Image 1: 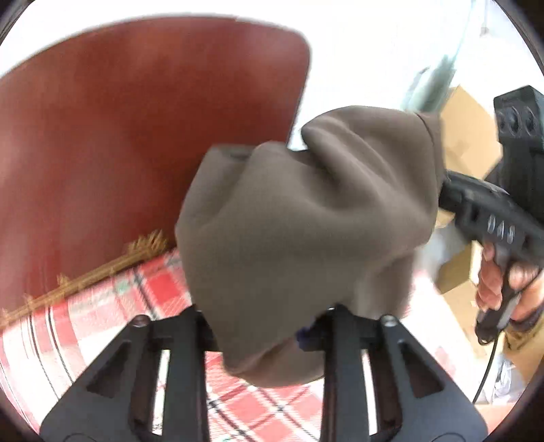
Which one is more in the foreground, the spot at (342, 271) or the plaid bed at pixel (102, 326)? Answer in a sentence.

The spot at (342, 271) is nearer the lens.

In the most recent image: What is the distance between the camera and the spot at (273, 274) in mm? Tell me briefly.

78 mm, roughly.

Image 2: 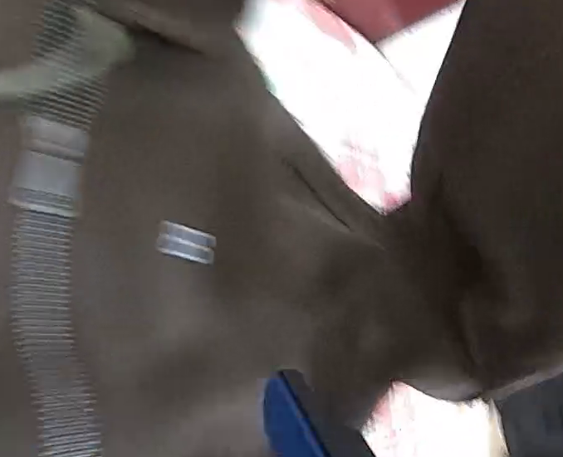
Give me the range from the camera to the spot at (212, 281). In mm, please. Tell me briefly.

246 mm from the camera.

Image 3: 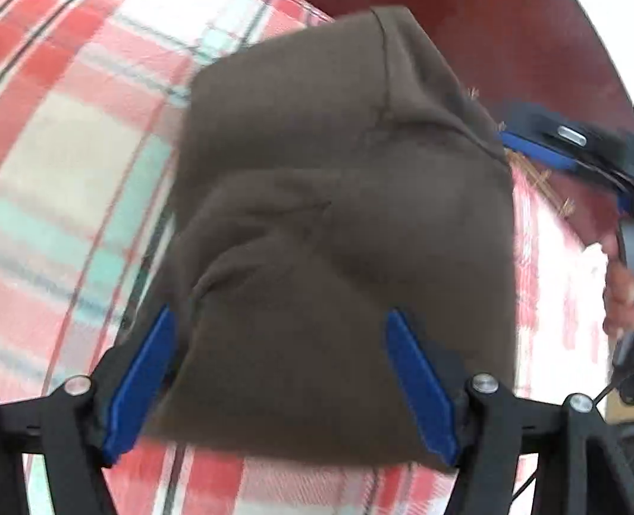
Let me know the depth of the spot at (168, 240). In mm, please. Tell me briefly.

208 mm or so.

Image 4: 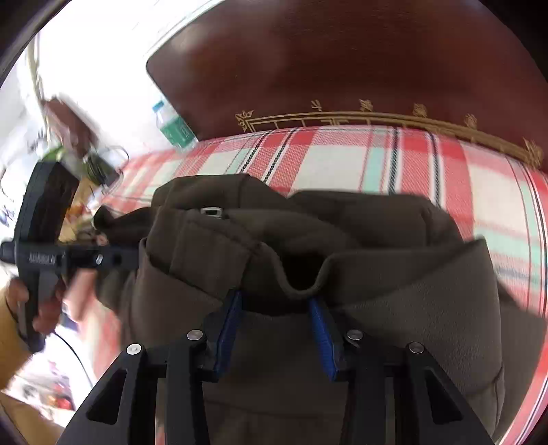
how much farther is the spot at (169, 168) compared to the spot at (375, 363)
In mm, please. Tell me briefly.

About 384 mm.

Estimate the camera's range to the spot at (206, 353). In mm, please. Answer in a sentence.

The camera is 67 mm from the spot at (206, 353).

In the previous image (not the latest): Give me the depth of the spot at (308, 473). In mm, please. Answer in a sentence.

That's 219 mm.

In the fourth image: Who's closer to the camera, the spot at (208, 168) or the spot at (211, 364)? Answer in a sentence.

Pretty sure it's the spot at (211, 364).

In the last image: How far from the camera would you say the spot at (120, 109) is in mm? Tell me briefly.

Depth: 456 mm.

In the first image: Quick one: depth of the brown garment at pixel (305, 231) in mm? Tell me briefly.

76 mm.

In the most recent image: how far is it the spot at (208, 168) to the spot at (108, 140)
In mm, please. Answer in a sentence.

It's about 732 mm.

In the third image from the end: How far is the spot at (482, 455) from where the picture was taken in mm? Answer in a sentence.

The depth is 675 mm.

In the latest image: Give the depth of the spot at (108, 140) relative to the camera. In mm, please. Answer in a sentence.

The spot at (108, 140) sits about 649 mm away.

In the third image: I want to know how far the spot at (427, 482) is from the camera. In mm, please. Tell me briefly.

Somewhere near 272 mm.

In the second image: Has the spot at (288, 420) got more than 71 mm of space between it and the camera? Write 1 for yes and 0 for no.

1

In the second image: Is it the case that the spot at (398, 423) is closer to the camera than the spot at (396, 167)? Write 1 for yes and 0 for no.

1

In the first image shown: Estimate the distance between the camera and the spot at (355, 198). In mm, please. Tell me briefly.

Maybe 80 mm.

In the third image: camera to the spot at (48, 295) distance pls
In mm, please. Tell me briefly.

Around 159 mm.

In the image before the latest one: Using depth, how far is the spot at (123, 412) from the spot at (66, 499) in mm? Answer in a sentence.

It comes to 27 mm.

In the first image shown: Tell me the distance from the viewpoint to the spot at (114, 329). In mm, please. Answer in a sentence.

The camera is 160 mm from the spot at (114, 329).

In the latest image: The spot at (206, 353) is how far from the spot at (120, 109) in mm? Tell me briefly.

About 754 mm, straight-line.

